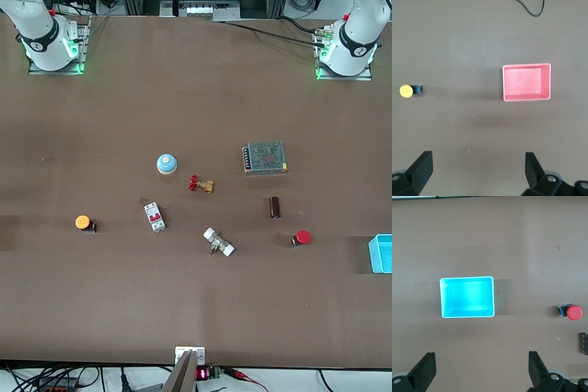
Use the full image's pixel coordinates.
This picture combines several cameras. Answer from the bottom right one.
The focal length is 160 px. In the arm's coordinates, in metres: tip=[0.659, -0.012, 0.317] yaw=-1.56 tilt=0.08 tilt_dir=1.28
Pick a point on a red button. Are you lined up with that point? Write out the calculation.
Red button: pixel (573, 313)
Going straight down, the gripper lands at: (497, 308)
Offset right in the picture: about 0.200 m
Offset up in the picture: about -0.002 m
Picture right, in the arm's axes = (cos(yaw), sin(yaw)) = (cos(-1.56), sin(-1.56)) = (0.011, -1.000)
Picture up, in the arm's axes = (-sin(yaw), cos(yaw)) = (1.000, 0.011)
Move = offset right * picture right + offset up * picture up = 0.200 * (0.011, -1.000) + (-0.002) * (1.000, 0.011) = (0.000, -0.200) m
New position = tip + move = (0.659, -0.012) + (0.000, -0.200) = (0.659, -0.212) m
Length of the move = sqrt(0.000^2 + (-0.200)^2) = 0.200 m
Lined up (within 0.02 m)? 0.200 >= 0.02, so no
